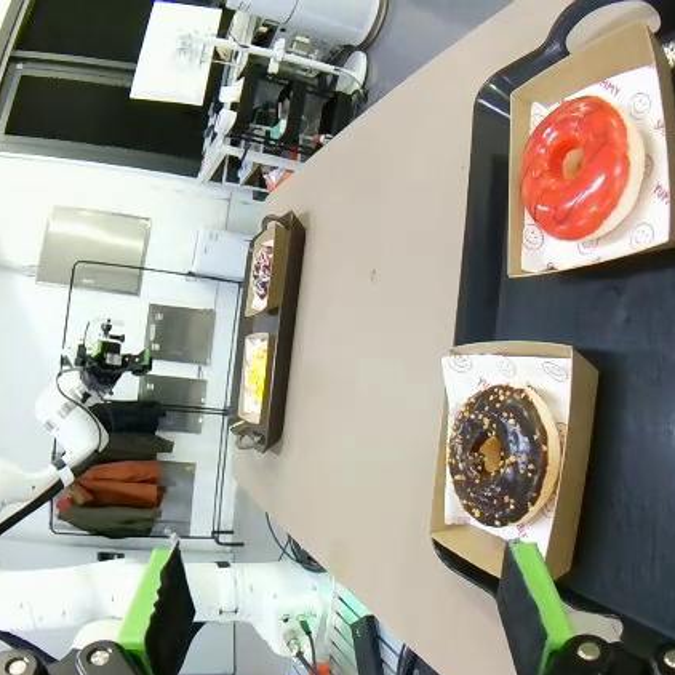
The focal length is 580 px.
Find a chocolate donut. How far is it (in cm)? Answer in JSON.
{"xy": [506, 443], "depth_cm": 35.7}
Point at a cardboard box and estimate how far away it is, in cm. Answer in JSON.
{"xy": [483, 551], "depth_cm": 38.5}
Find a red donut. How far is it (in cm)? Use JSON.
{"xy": [583, 167], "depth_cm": 30.2}
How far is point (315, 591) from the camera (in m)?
1.03
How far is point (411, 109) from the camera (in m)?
0.59
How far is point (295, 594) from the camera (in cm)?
102.1
